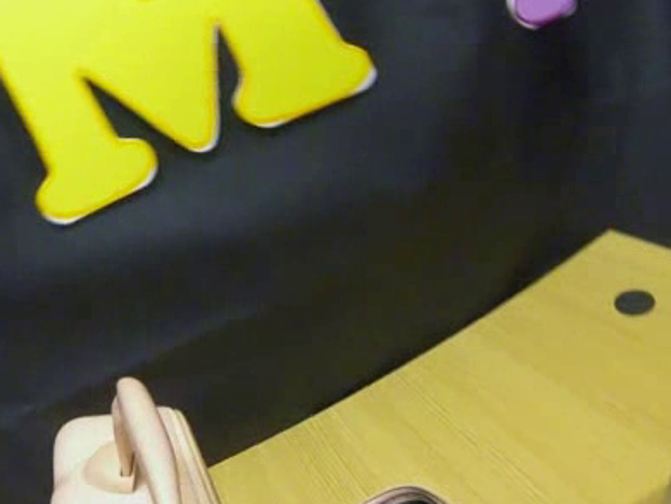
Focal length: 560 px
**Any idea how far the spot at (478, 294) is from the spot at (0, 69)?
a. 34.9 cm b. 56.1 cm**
b. 56.1 cm

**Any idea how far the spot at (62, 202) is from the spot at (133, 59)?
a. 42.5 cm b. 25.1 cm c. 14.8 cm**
c. 14.8 cm

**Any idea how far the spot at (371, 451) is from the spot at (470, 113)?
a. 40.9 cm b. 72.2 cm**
a. 40.9 cm

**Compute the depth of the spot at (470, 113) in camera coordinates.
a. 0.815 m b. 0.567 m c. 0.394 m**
b. 0.567 m

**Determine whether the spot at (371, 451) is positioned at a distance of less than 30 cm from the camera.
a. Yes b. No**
b. No

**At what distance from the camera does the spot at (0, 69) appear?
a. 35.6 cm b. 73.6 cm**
a. 35.6 cm

